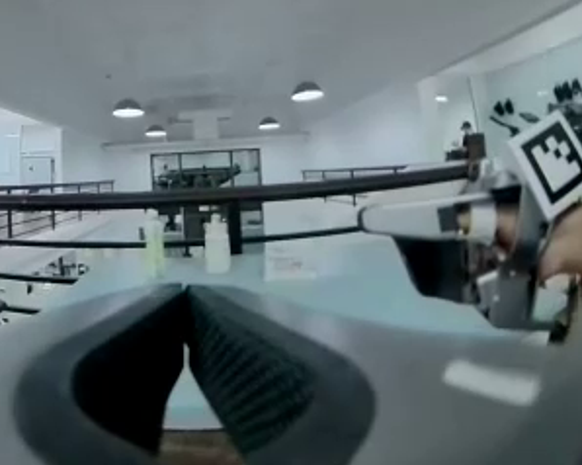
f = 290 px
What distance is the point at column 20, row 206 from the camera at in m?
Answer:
Somewhere near 0.99 m.
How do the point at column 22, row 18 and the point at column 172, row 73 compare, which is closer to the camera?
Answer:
The nearer one is the point at column 22, row 18.
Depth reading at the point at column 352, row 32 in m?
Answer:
Close to 4.68 m.
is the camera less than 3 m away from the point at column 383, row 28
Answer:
no
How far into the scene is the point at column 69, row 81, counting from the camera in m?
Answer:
3.71 m, roughly.
